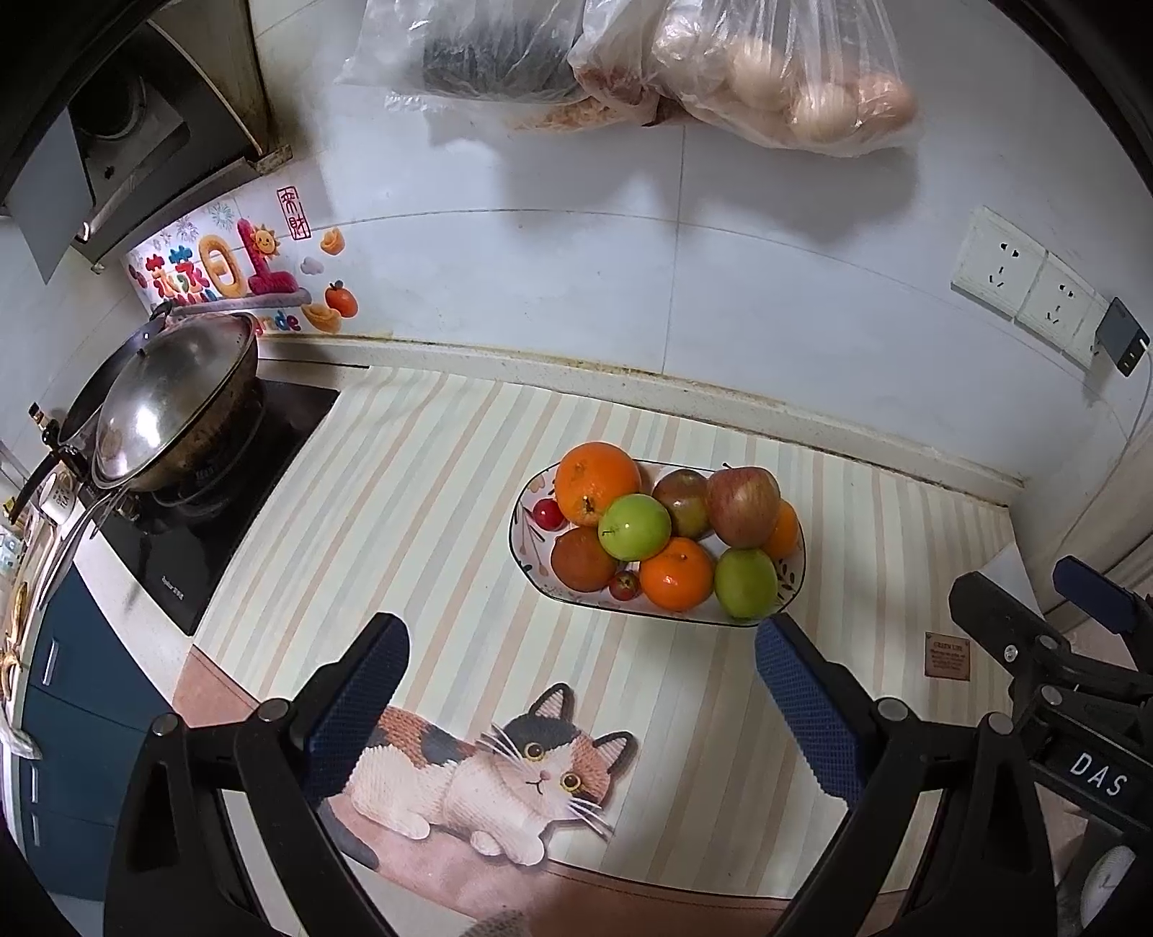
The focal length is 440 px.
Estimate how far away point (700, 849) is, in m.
0.252
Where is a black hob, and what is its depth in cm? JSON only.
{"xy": [217, 498], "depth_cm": 43.7}
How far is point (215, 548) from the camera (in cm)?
41.8
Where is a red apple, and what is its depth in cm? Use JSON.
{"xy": [744, 496], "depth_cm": 30.9}
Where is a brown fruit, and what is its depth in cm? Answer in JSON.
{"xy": [581, 559], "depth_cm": 34.5}
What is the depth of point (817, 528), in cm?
41.4
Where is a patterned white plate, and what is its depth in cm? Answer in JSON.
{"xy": [532, 570], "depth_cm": 37.5}
